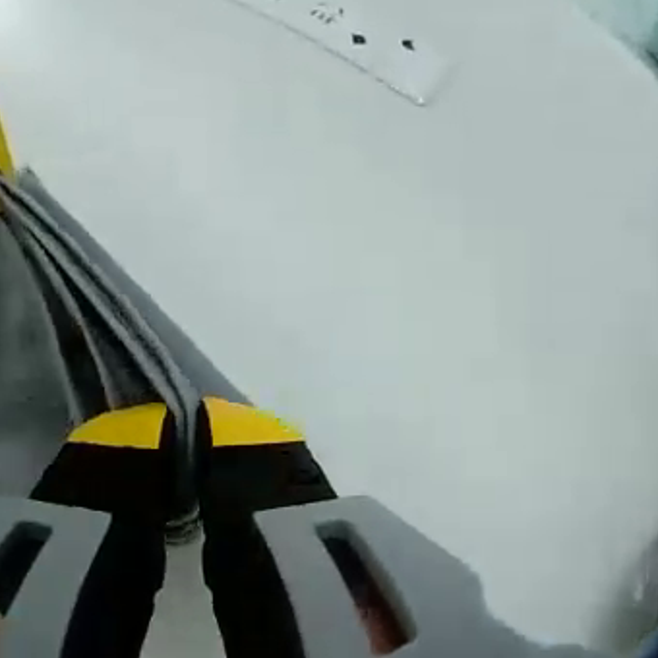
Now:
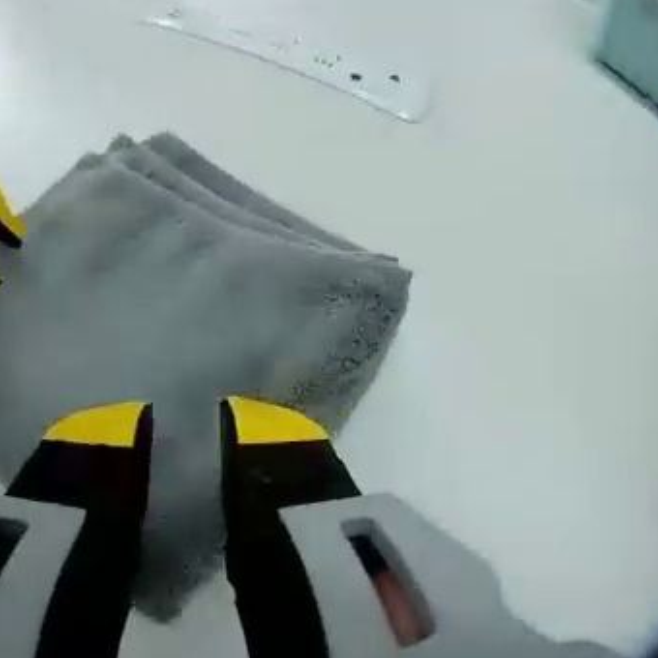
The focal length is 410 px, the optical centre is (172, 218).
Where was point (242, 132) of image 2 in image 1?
[207, 104]
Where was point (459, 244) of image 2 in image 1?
[447, 279]
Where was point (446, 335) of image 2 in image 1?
[401, 394]
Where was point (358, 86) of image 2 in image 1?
[361, 51]
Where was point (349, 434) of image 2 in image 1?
hidden
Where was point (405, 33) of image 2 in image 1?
out of view
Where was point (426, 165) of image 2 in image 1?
[427, 167]
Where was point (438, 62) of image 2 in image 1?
[464, 30]
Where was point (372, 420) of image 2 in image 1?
hidden
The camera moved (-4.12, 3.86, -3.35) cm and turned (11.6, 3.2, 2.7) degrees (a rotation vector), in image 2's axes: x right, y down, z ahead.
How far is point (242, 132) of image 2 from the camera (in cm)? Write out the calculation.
Same point in image 1: (207, 104)
Lens distortion: small
With the camera's turn undone = (207, 104) rotated by (-11.6, -3.2, -2.7) degrees = (180, 189)
Shift in x = 180 − 242 = -62 px
Pixels from centre = 180 − 172 = 8 px
Depth = (focal length × move right − pixels from centre × move ahead) / shift = (410 × (-4.12) − 8 × (-3.35)) / (-62) = (-1689.2 − (-26.8)) / (-62) = -1662.4 / (-62) = 26.8 cm
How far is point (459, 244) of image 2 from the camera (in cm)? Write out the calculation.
Same point in image 1: (447, 279)
Lens distortion: too large to triangulate
Depth by eye ≈ 18.6 cm
